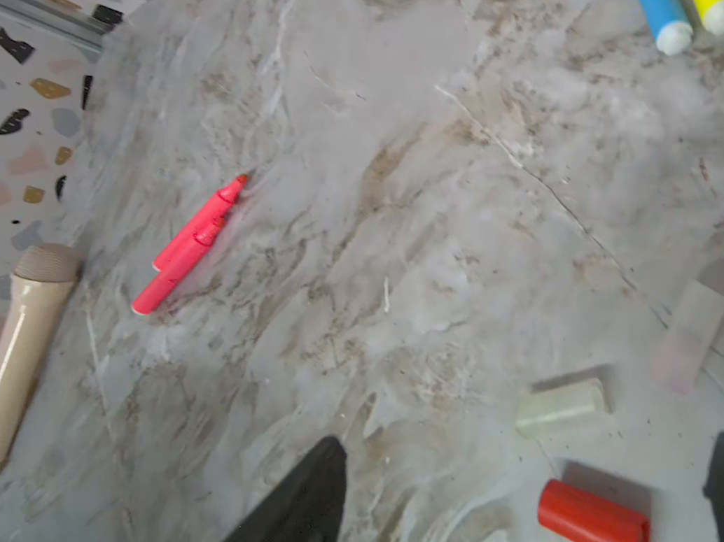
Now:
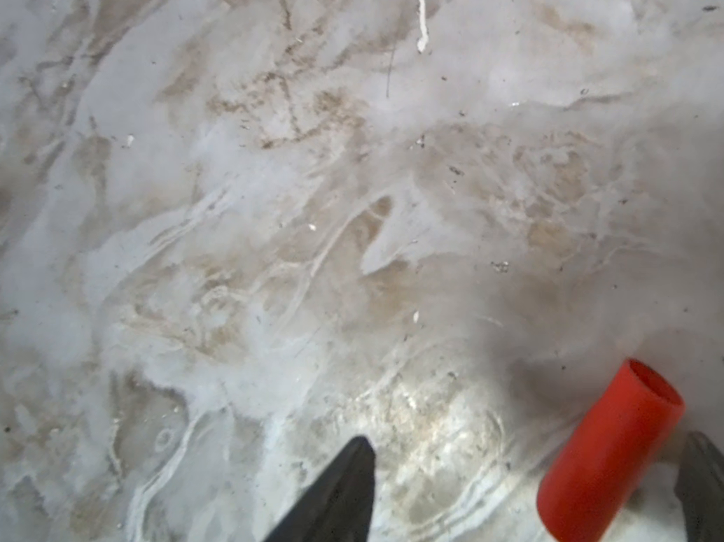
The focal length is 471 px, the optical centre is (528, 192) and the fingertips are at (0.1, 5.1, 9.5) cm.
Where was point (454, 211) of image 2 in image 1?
[401, 395]
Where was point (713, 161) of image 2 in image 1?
[504, 347]
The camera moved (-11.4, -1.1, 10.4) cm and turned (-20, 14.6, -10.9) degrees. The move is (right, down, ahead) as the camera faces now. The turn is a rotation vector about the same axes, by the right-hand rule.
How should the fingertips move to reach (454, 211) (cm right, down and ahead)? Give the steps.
Same point in image 1: (401, 395)
Lens distortion: small
Without the rotation = (401, 395) rotated by (20, -14.6, 10.9) degrees = (252, 192)
Shift in x = 252 - 454 = -202 px
Pixels from centre = 252 - 528 = -276 px
Depth = (focal length * move right - pixels from centre * move ahead) / shift = (471 * (-11.4) - (-276) * 10.4) / (-202) = (-5369.4 - (-2870.4)) / (-202) = -2499 / (-202) = 12.4 cm
Right of the camera = (x - centre x) * depth / focal length = (454 - 528) * 12.4 / 471 = -1.9 cm
Down from the camera = (y - centre y) * depth / focal length = (211 - 192) * 12.4 / 471 = 0.5 cm
From the fingertips = (right, down, depth) - fingertips = (-1.9, 0.5, 12.4) - (0.1, 5.1, 9.5) = (-2.0, -4.6, 2.9) cm
Would closing now pinch that exact spot? no
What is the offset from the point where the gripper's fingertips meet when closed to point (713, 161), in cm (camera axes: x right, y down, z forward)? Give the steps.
Same point in image 1: (504, 347)
Lens distortion: small
Without the rotation = (504, 347) rotated by (20, -14.6, 10.9) degrees = (369, 162)
Shift in x = 369 - 713 = -344 px
Pixels from centre = 369 - 528 = -159 px
Depth = (focal length * move right - pixels from centre * move ahead) / shift = (471 * (-11.4) - (-159) * 10.4) / (-344) = (-5369.4 - (-1653.6)) / (-344) = -3715.8 / (-344) = 10.8 cm
Right of the camera = (x - centre x) * depth / focal length = (713 - 528) * 10.8 / 471 = 4.2 cm
Down from the camera = (y - centre y) * depth / focal length = (161 - 192) * 10.8 / 471 = -0.7 cm
From the fingertips = (right, down, depth) - fingertips = (4.2, -0.7, 10.8) - (0.1, 5.1, 9.5) = (4.1, -5.8, 1.3) cm
Would closing now pinch that exact spot? no
